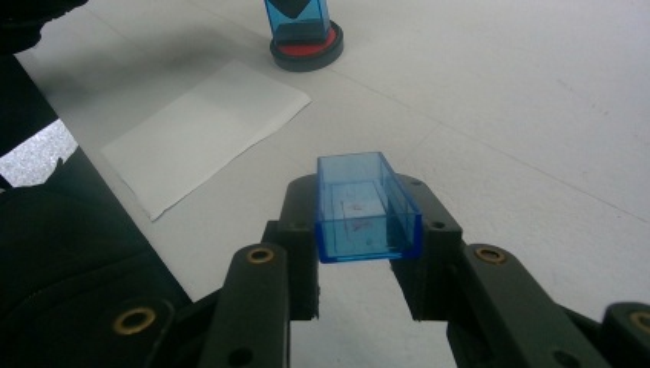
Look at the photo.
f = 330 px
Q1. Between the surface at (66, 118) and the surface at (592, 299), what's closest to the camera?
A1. The surface at (66, 118) and the surface at (592, 299) differ in depth, and the closer of them is the surface at (592, 299).

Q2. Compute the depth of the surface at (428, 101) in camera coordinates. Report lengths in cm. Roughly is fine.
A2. The depth at the surface at (428, 101) is 25 cm.

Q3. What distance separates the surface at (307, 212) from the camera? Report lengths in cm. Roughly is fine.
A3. From the viewpoint of this photo, the surface at (307, 212) is 9 cm away.

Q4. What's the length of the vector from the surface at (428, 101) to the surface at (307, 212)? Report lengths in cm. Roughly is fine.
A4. The surface at (428, 101) and the surface at (307, 212) sit about 20 cm from each other.

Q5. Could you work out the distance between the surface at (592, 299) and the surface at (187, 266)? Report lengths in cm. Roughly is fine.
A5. As the crow flies, the surface at (592, 299) to the surface at (187, 266) is 22 cm.

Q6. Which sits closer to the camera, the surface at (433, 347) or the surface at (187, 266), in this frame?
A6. Of the surface at (433, 347) and the surface at (187, 266), nearest the camera position is the surface at (433, 347).

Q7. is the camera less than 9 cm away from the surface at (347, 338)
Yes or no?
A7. no

